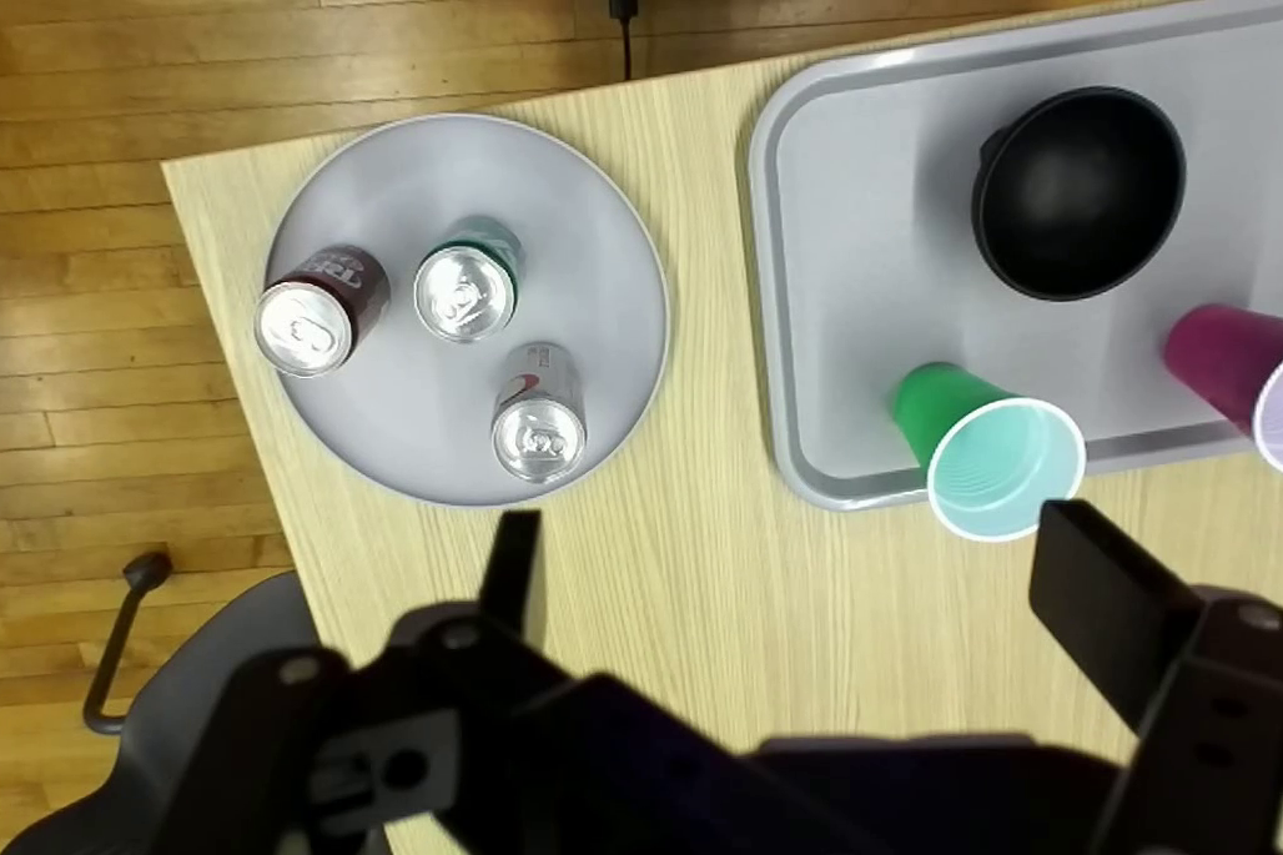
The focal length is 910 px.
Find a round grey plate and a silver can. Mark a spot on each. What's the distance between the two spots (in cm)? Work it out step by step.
Round grey plate: pixel (396, 410), depth ≈ 62.7 cm
Silver can: pixel (541, 432), depth ≈ 52.7 cm
Difference in the image plane ≈ 10.9 cm
Depth difference = 62.7 - 52.7 = 10.0 cm
Distance = sqrt(difference in the image plane^2 + depth difference^2) = sqrt(10.9^2 + 10.0^2) = 14.8 cm
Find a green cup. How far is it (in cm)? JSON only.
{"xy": [995, 441], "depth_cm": 60.7}
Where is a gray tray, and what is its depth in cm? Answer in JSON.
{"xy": [1273, 76], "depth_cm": 56.9}
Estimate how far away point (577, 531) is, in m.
0.67
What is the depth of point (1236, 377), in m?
0.55
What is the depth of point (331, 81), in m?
1.22
